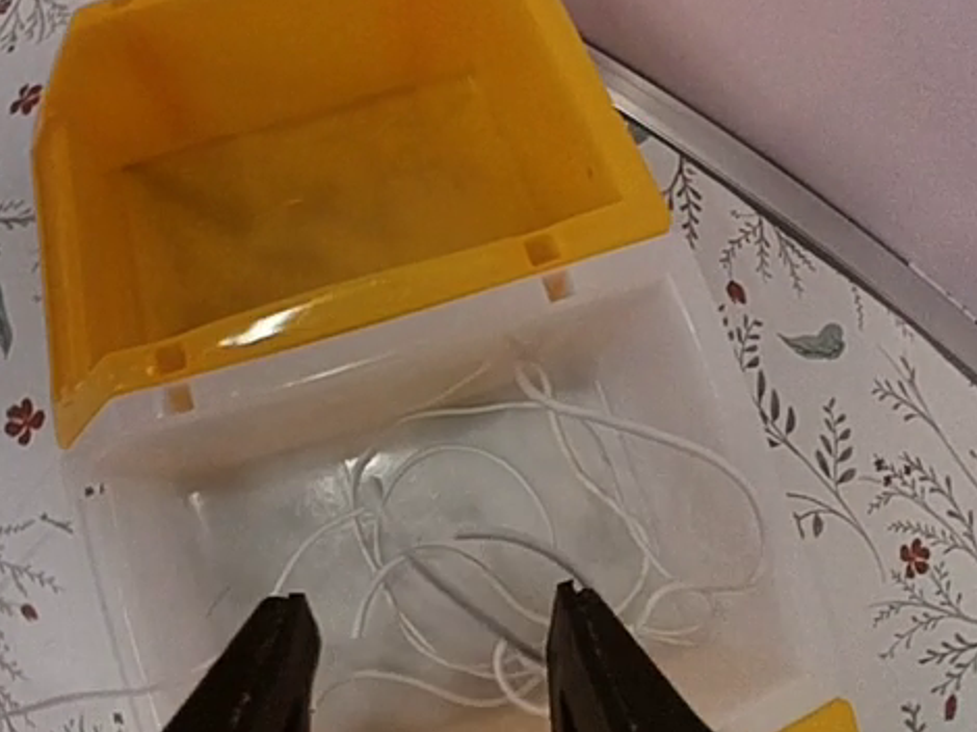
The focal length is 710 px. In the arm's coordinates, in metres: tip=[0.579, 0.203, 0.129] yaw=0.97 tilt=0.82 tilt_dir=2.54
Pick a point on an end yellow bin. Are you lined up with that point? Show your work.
End yellow bin: pixel (321, 140)
Spot straight below the gripper: (426, 576)
Error right in the image ≈ -0.036 m
Error up in the image ≈ 0.153 m
Image right, in the arm's axes = (cos(yaw), sin(yaw)) = (cos(0.97), sin(0.97)) = (0.565, 0.825)
Image up, in the arm's axes = (-sin(yaw), cos(yaw)) = (-0.825, 0.565)
Move = error right × image right + error up × image up = -0.036 × (0.565, 0.825) + 0.153 × (-0.825, 0.565) = (-0.147, 0.057) m
Goal = tip + move = (0.579, 0.203) + (-0.147, 0.057) = (0.432, 0.260) m
Distance to move = √((-0.147)² + 0.057²) = 0.158 m
Lined up (within 0.02 m)? 0.158 ≥ 0.02, so no
